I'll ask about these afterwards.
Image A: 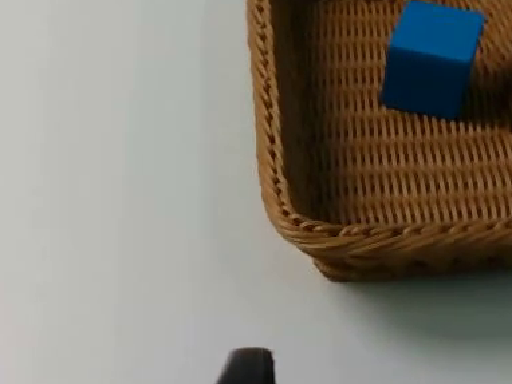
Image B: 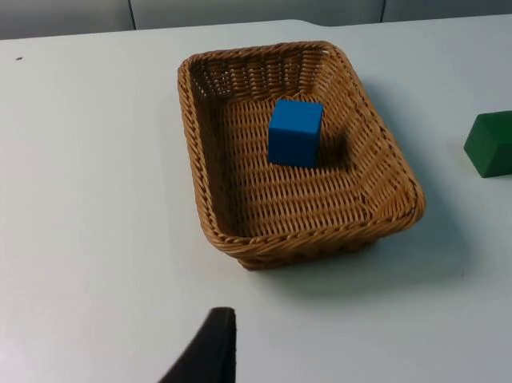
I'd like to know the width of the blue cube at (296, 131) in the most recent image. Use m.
The width of the blue cube at (296, 131) in the most recent image is 0.052 meters.
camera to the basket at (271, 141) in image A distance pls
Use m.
The basket at (271, 141) in image A sits 0.452 meters from the camera.
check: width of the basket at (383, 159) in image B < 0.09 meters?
Nope
